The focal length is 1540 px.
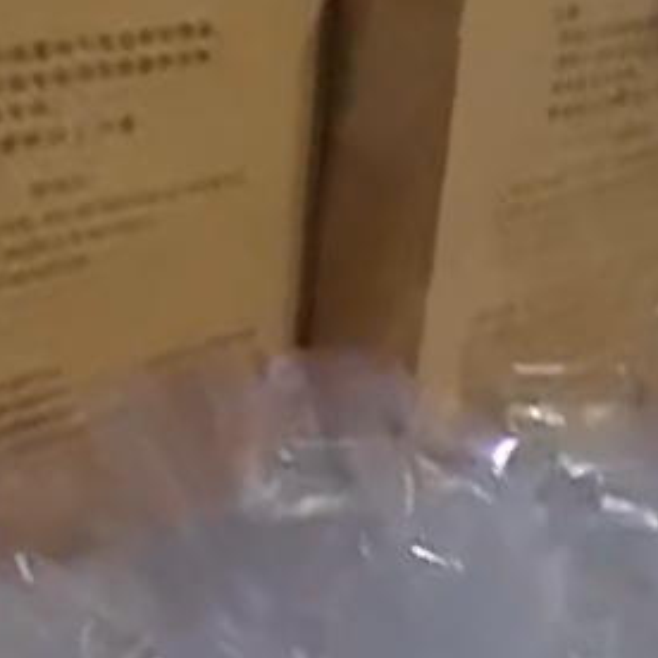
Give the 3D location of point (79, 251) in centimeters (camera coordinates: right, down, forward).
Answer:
(-10.1, -3.1, 62.2)

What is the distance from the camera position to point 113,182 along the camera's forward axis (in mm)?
618

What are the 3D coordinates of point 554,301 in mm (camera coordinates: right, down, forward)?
(111, -14, 766)

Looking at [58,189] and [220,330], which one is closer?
[58,189]

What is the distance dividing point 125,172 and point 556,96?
0.206m

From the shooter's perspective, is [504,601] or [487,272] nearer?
[504,601]

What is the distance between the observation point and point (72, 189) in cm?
60.6

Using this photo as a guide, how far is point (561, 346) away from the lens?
782mm

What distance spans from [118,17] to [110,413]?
176 millimetres

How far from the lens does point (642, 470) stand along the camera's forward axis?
72.2 centimetres

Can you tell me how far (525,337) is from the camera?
0.756 metres

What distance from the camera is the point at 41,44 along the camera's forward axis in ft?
1.852

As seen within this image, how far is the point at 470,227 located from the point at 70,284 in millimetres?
181

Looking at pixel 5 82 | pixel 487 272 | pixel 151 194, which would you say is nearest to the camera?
pixel 5 82

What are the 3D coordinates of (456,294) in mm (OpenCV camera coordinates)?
(57, -16, 697)

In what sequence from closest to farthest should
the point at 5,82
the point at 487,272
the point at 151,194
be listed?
the point at 5,82
the point at 151,194
the point at 487,272

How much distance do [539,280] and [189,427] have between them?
21.3cm

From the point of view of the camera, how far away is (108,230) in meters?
0.626

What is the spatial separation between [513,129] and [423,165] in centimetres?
4.8

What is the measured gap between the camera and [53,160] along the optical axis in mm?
592

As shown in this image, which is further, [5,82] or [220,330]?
[220,330]

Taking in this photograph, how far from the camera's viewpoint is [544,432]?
2.272 ft

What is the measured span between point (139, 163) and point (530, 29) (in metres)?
0.180
